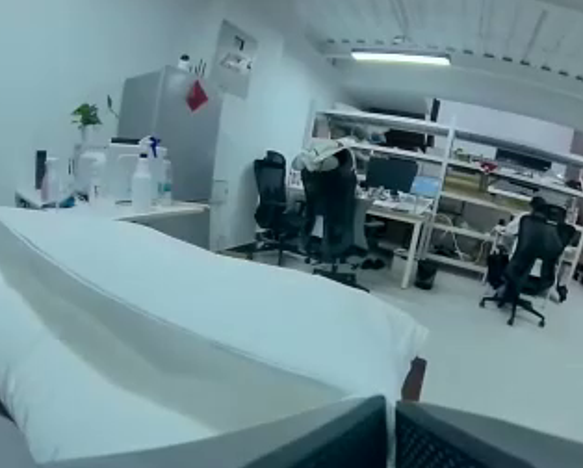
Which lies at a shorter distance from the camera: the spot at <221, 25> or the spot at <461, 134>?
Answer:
The spot at <221, 25>.
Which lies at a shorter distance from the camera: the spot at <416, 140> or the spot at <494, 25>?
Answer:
The spot at <494, 25>.
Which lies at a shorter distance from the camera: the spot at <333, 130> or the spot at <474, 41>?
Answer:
The spot at <474, 41>.
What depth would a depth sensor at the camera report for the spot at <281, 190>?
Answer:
305 centimeters.
